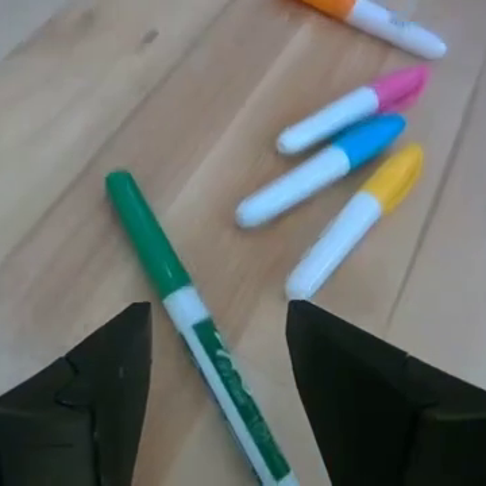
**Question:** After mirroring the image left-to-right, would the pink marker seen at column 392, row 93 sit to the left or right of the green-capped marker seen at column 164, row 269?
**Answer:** left

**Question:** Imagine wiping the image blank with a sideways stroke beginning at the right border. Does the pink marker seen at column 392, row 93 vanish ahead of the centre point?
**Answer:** yes

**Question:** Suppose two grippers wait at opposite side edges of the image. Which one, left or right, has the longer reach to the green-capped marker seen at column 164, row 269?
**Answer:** right

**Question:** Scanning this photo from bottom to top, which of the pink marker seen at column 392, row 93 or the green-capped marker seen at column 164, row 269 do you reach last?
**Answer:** the pink marker

